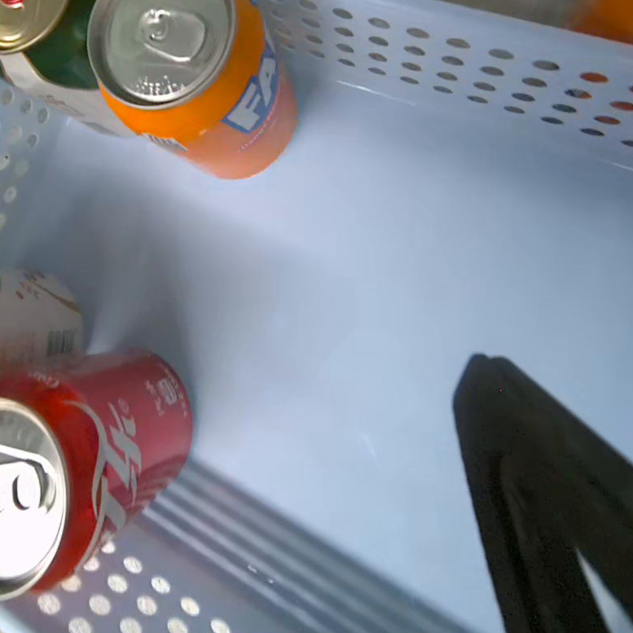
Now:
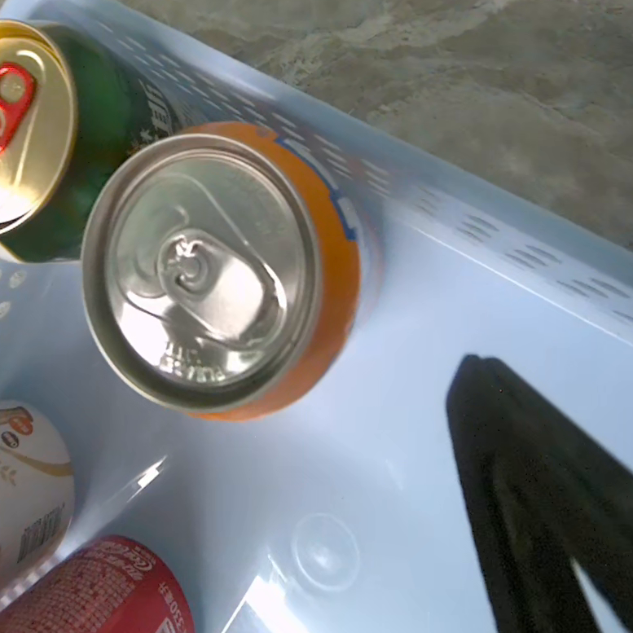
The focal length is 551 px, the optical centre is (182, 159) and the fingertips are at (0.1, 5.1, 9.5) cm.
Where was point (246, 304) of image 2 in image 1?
[194, 43]
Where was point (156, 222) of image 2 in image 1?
[135, 10]
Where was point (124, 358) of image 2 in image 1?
[119, 101]
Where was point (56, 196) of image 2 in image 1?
[61, 23]
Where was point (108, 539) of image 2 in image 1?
[115, 349]
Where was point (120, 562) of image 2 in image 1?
[125, 353]
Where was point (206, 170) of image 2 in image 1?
out of view
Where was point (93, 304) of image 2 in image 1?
[96, 66]
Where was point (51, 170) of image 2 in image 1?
[57, 7]
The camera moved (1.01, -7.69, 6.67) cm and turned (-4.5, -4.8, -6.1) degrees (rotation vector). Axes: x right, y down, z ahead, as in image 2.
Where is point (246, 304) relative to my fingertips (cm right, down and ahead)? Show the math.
Match in image 1: (194, 43)
Lens distortion: small
Without the rotation = (194, 43) rotated by (4.5, 4.8, 6.1) degrees = (256, 1)
Shift in y = 1 - 304 = -303 px
Pixels from centre = 1 - 159 = -158 px
Depth = (focal length × move down - pixels from centre × move ahead) / shift = (551 × (-7.69) - (-158) × 6.67) / (-303) = (-4237.19 - (-1053.86)) / (-303) = -3183.33 / (-303) = 10.5 cm
Right of the camera ≈ 1.2 cm
Down from the camera ≈ 2.6 cm
From the fingertips = (right, down, depth) - fingertips = (1.2, 2.6, 10.5) - (0.1, 5.1, 9.5) = (1.1, -2.5, 1.0) cm
If I closed now, would that point be between the fingertips? no
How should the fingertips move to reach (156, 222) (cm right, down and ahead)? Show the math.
Match in image 1: (135, 10)
Lens distortion: small
Without the rotation = (135, 10) rotated by (4.5, 4.8, 6.1) degrees = (199, -39)
Shift in y = -39 - 222 = -261 px
Pixels from centre = -39 - 159 = -198 px
Depth = (focal length × move down - pixels from centre × move ahead) / shift = (551 × (-7.69) - (-198) × 6.67) / (-261) = (-4237.19 - (-1320.66)) / (-261) = -2916.53 / (-261) = 11.2 cm
Right of the camera = (x - centre x) × depth / focal length = (156 - 182) × 11.2 / 551 = -0.5 cm
Down from the camera = (y - centre y) × depth / focal length = (222 - 159) × 11.2 / 551 = 1.3 cm
From the fingertips = (right, down, depth) - fingertips = (-0.5, 1.3, 11.2) - (0.1, 5.1, 9.5) = (-0.6, -3.8, 1.7) cm
If I closed now, would that point be between the fingertips? no
